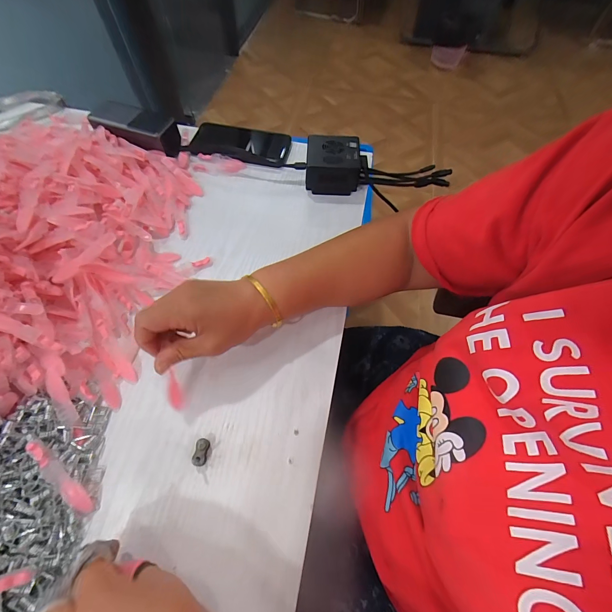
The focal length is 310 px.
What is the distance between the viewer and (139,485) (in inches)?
11.44

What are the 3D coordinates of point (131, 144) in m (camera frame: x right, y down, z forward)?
(-0.268, -0.248, 0.478)

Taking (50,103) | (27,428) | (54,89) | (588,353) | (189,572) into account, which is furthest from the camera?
(54,89)

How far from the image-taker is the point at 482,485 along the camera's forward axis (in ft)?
0.743

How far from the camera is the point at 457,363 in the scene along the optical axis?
280 mm

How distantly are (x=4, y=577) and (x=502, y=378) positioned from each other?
0.396m

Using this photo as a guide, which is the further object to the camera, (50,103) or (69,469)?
(50,103)

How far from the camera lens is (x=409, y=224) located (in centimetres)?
34.4

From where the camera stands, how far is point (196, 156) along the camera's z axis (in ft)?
1.671

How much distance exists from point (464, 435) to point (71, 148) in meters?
0.589

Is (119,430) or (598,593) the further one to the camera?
(119,430)

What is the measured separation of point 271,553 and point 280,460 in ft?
0.236

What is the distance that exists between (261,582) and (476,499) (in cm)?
18.8

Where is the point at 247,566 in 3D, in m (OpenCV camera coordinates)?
(-0.050, 0.221, 0.267)

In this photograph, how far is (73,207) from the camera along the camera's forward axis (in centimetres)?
38.4

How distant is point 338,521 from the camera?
1.306 feet

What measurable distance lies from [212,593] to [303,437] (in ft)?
0.461

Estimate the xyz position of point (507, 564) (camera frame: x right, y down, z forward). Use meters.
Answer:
(0.124, 0.159, 0.193)

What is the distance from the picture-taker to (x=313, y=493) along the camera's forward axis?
29.0 centimetres

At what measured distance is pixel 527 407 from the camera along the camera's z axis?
0.215 metres

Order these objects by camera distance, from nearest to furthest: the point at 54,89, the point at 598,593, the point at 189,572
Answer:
the point at 598,593 → the point at 189,572 → the point at 54,89

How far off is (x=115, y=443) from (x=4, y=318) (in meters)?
0.160

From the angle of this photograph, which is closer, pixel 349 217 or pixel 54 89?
pixel 349 217
